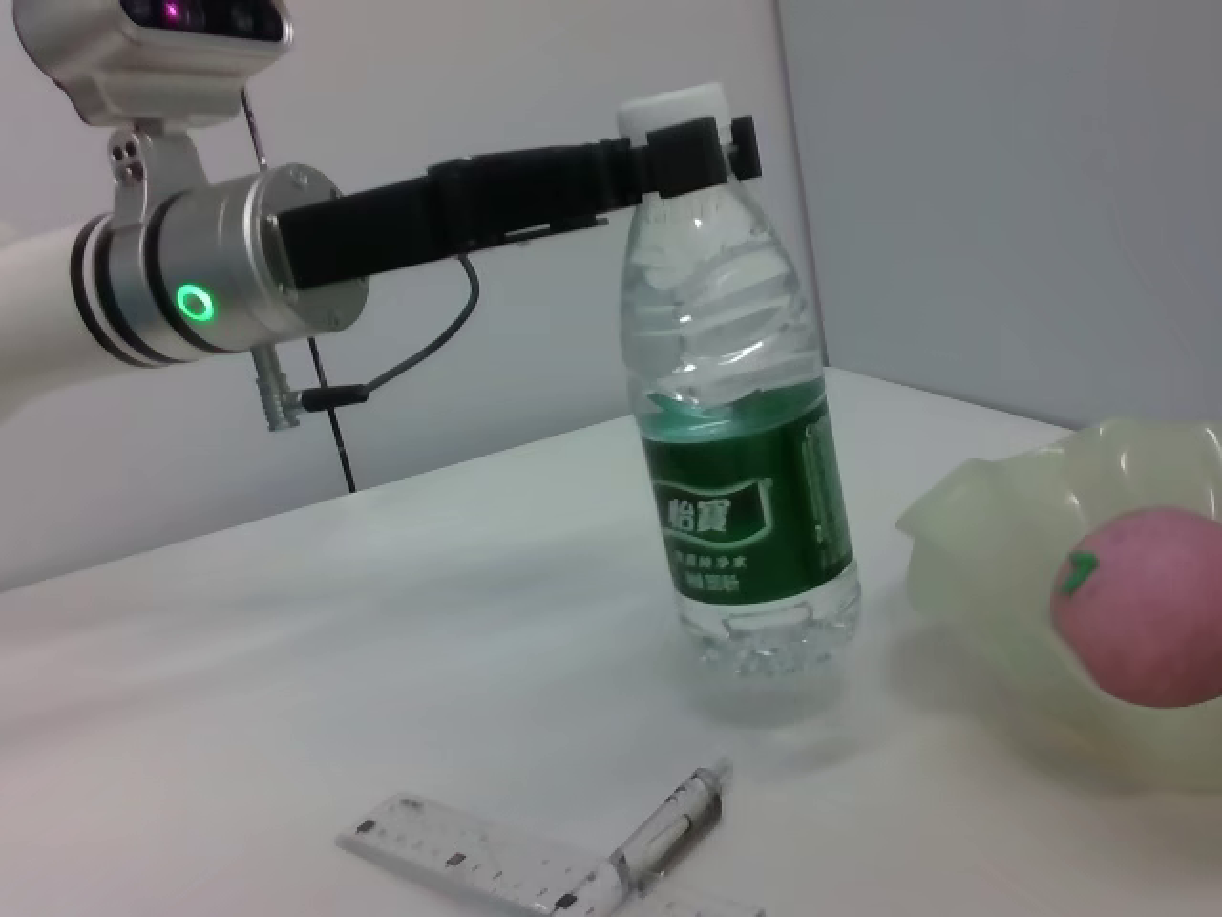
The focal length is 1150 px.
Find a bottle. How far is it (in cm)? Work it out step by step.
Pixel: (722, 354)
Endpoints: (695, 194), (778, 672)
Apparent span = √((778 − 695)² + (672 − 194)²) = 485 px
Actual span ≈ 15.3 cm
Distance = focal length × actual span / apparent span = 1150 × 15.3 / 485 = 36.3 cm
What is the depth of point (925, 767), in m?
0.364
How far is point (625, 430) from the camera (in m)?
0.781
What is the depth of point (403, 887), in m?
0.352
